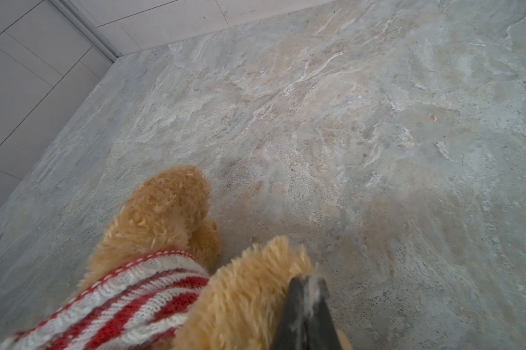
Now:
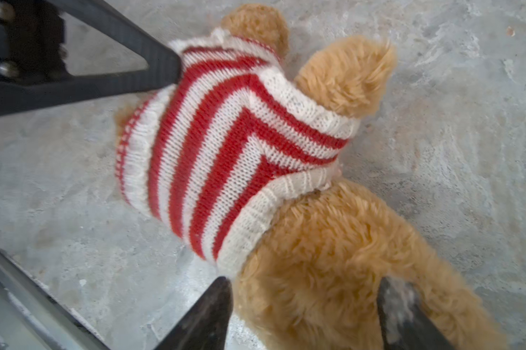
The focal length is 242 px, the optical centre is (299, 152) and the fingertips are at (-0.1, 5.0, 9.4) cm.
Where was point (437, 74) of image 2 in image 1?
[385, 170]
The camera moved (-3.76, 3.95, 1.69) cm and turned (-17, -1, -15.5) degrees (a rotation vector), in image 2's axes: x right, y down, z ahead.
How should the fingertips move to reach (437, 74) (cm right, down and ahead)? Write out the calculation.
Match in image 1: (385, 170)
Lens distortion: small, but non-square pixels can throw off triangulation
Depth by eye ~ 24.2 cm
Right of the camera ~ 13.9 cm
Down from the camera ~ -7.4 cm
From the fingertips = (right, down, depth) - fingertips = (13.9, -7.4, 24.2) - (-0.1, 5.0, 9.4) = (14.0, -12.4, 14.8) cm
Is that point where the fingertips would close? no
